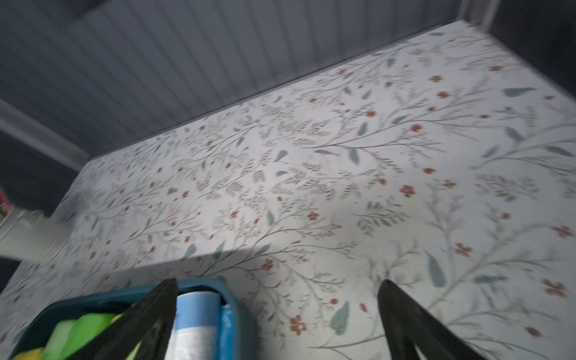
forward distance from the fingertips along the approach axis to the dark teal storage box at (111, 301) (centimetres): 11.0
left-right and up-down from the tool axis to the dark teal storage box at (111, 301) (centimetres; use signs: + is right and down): [-23.0, 17.7]
